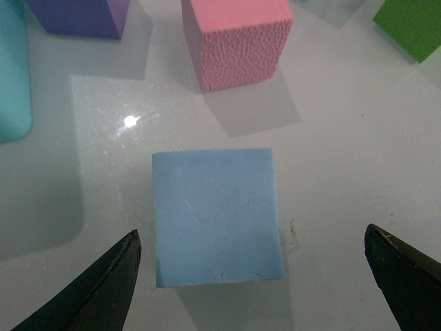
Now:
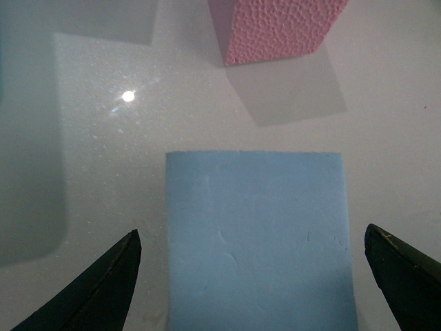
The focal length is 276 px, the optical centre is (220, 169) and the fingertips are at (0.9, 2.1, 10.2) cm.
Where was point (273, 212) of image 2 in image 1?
[224, 188]
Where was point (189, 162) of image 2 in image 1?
[167, 159]
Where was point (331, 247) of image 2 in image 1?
[263, 209]
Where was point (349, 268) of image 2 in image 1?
[276, 223]
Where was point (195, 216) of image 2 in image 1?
[172, 193]
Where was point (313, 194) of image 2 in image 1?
[251, 176]
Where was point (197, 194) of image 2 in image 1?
[173, 179]
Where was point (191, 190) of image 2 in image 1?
[169, 177]
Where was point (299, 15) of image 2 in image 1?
[251, 53]
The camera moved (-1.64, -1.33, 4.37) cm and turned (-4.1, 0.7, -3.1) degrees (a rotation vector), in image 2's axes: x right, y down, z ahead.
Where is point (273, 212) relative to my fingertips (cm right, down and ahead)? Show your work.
In image 1: (224, 188)
Lens distortion: small
Without the rotation = (224, 188) rotated by (4.1, -0.7, 3.1) degrees = (220, 168)
Parallax in x = 220 - 273 = -53 px
Pixels from centre = 220 - 220 = 0 px
Depth = (focal length × move right - pixels from centre × move ahead) / parallax = (276 × (-1.64) - 0 × 4.37) / (-53) = (-452.64 - 0) / (-53) = -452.64 / (-53) = 8.5 cm
Right of the camera = (x - centre x) × depth / focal length = (273 - 220) × 8.5 / 276 = 1.6 cm
Down from the camera = (y - centre y) × depth / focal length = (212 - 169) × 8.5 / 276 = 1.3 cm
From the fingertips = (right, down, depth) - fingertips = (1.6, 1.3, 8.5) - (0.9, 2.1, 10.2) = (0.7, -0.8, -1.7) cm
Between the fingers? maybe
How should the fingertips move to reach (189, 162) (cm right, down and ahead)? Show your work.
In image 1: (167, 159)
Lens distortion: small
Without the rotation = (167, 159) rotated by (4.1, -0.7, 3.1) degrees = (164, 136)
Parallax in y = 136 - 162 = -26 px
Pixels from centre = 136 - 169 = -33 px
Depth = (focal length × move down - pixels from centre × move ahead) / parallax = (276 × (-1.33) - (-33) × 4.37) / (-26) = (-367.08 - (-144.21)) / (-26) = -222.87 / (-26) = 8.6 cm
Right of the camera = (x - centre x) × depth / focal length = (189 - 220) × 8.6 / 276 = -1.0 cm
Down from the camera = (y - centre y) × depth / focal length = (162 - 169) × 8.6 / 276 = -0.2 cm
From the fingertips = (right, down, depth) - fingertips = (-1.0, -0.2, 8.6) - (0.9, 2.1, 10.2) = (-1.9, -2.3, -1.6) cm
Between the fingers? no
